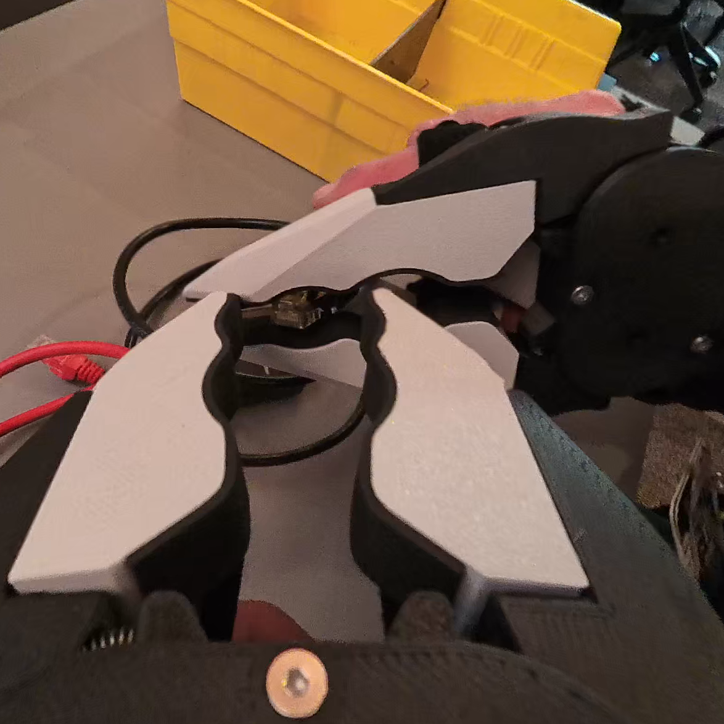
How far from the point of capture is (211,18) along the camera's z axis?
30.1cm

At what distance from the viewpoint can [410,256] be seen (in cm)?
13.7

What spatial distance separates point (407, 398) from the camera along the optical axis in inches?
3.62

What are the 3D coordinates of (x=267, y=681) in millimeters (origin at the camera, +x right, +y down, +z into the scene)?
(-10, 32, 50)

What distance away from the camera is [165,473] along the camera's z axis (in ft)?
0.240

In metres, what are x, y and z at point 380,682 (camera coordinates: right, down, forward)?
(0.001, 0.031, 0.051)

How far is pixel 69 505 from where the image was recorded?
0.067 m

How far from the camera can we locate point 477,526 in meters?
0.072

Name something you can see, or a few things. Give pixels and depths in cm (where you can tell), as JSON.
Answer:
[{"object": "yellow bin", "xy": [285, 67], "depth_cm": 30.8}, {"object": "clear plug", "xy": [295, 310]}, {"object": "black cord", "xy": [123, 260]}]

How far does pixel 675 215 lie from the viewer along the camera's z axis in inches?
5.34

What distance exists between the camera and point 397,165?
156mm

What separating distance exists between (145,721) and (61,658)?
14 mm
